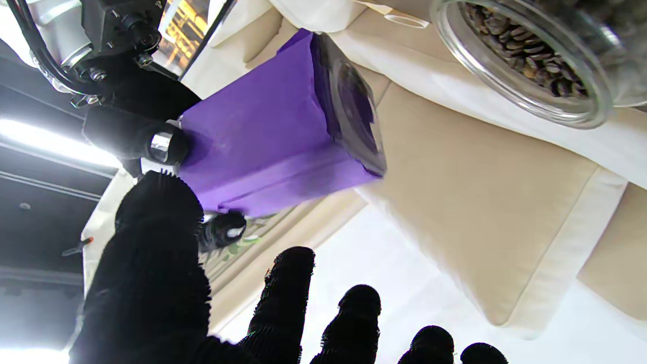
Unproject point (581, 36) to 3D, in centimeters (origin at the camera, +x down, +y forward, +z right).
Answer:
(-5.0, 10.6, 8.8)

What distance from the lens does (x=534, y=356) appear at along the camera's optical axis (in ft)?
0.997

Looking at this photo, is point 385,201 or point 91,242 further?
point 91,242

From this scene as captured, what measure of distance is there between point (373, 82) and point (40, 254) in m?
3.164

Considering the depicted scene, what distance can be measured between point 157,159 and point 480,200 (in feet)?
1.232

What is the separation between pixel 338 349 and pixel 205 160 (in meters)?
0.114

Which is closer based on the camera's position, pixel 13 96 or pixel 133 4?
pixel 133 4

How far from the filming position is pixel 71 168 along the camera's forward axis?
3.004 m

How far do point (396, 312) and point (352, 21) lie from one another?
2.272 ft

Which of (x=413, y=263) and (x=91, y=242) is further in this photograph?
(x=91, y=242)

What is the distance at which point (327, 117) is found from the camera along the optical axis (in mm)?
139

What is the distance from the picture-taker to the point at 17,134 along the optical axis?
277.4cm

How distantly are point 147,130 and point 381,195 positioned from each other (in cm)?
37.4

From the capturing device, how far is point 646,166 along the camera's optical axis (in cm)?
31.6

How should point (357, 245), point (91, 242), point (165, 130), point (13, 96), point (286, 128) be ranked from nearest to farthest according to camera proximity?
point (286, 128), point (165, 130), point (357, 245), point (91, 242), point (13, 96)

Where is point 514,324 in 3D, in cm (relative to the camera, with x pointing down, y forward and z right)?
(15.3, 32.4, 20.4)

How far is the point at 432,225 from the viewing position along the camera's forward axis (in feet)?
1.387

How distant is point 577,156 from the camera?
36.2cm

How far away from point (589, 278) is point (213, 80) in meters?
1.029

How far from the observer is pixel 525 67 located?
168 millimetres

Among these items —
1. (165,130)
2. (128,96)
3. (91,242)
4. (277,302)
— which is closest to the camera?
(277,302)

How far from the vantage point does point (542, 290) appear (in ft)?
1.063

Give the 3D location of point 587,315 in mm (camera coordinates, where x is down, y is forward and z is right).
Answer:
(131, 295, 259)
